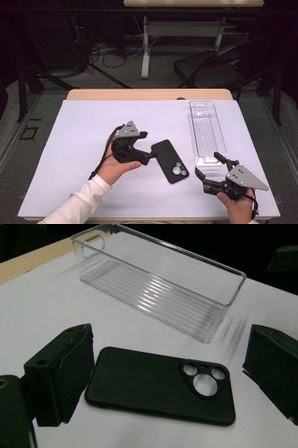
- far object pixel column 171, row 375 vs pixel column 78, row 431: pixel column 171, row 375
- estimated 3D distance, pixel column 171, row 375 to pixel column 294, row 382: 17.5 centimetres
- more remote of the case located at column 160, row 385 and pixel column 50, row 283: pixel column 50, row 283
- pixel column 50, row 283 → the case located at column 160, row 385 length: 26.2 centimetres
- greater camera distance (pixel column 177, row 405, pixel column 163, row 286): pixel column 163, row 286
